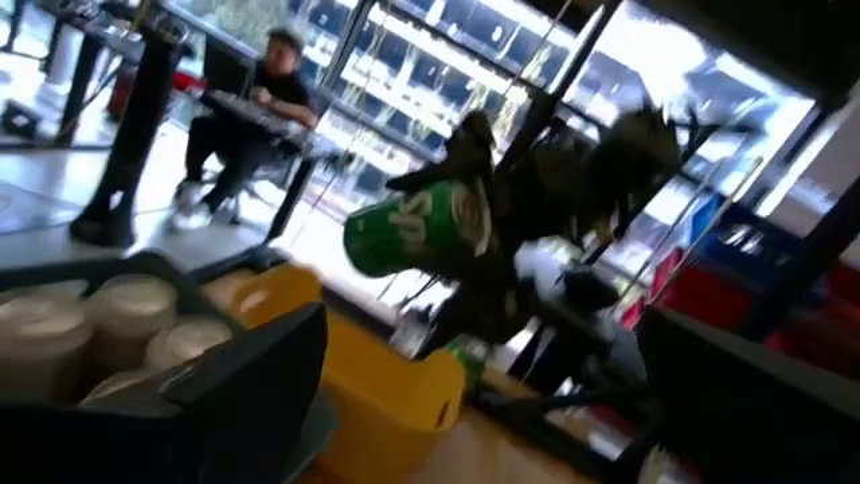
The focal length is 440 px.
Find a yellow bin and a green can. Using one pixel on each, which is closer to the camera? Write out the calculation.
Yellow bin: at (395, 395), depth: about 63.3 cm
Green can: at (432, 222), depth: about 30.8 cm
Compare the depths: 30.8 < 63.3
Answer: green can
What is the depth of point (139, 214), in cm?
232.2
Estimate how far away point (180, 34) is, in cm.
179.6
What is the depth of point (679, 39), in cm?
285.3
